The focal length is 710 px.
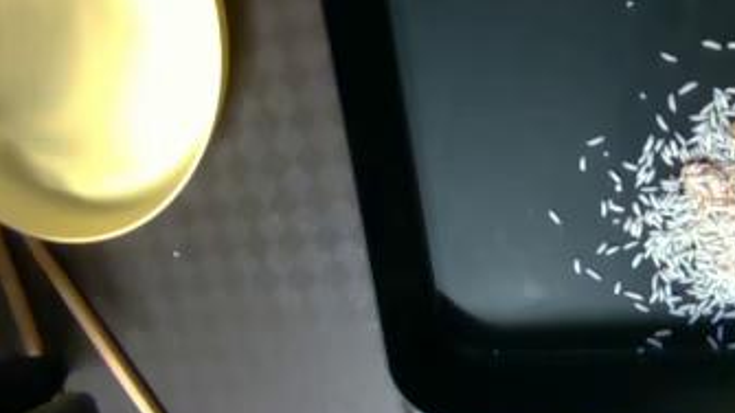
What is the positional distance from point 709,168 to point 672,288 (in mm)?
50

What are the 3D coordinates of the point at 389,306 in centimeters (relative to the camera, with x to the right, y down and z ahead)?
(1.0, 4.0, 28.8)

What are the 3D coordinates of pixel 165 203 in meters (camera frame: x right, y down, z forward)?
(-0.086, -0.002, 0.319)

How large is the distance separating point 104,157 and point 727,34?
0.890 ft

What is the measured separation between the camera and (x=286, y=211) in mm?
318

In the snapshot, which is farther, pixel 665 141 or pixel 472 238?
pixel 472 238

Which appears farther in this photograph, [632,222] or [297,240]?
[297,240]

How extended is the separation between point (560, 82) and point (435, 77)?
1.92 inches

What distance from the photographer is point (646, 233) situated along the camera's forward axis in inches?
10.37

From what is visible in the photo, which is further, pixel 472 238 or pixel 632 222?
pixel 472 238

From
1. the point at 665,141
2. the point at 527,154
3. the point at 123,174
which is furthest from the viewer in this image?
the point at 123,174

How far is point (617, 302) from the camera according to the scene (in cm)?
27.6

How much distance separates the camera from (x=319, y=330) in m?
0.330

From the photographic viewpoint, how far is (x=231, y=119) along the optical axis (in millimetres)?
316

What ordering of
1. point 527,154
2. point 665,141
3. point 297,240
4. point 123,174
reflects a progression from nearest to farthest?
point 665,141, point 527,154, point 297,240, point 123,174

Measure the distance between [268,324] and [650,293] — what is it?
0.172 m

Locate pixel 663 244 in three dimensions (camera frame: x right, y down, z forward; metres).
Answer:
(0.114, 0.015, 0.262)

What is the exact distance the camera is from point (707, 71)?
0.783 feet

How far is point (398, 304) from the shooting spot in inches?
11.45

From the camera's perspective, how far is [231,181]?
32.4cm

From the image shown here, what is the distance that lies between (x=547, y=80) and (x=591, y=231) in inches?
2.43

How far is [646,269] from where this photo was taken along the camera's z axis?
10.54 inches

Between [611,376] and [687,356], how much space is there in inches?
1.23
